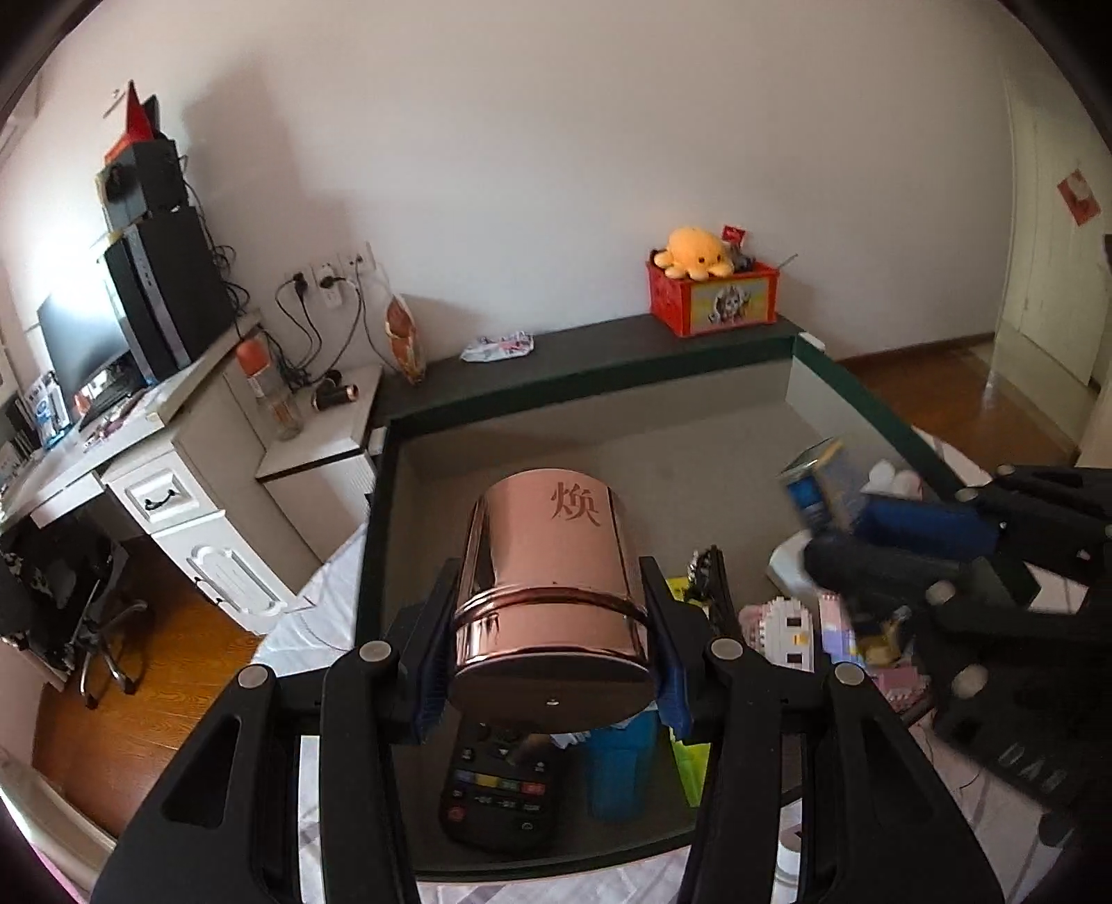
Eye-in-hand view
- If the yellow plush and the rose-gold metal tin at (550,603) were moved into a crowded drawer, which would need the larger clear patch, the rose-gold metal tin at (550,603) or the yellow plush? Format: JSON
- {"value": "the yellow plush"}
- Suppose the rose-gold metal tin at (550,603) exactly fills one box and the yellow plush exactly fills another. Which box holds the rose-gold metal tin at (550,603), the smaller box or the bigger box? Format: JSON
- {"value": "the smaller box"}
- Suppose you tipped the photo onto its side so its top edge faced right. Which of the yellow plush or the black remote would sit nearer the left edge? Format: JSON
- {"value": "the black remote"}
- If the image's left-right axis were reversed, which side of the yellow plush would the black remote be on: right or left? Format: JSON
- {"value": "right"}
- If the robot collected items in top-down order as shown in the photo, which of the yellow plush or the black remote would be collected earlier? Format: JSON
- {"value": "the yellow plush"}
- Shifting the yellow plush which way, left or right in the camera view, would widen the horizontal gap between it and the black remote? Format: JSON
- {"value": "right"}
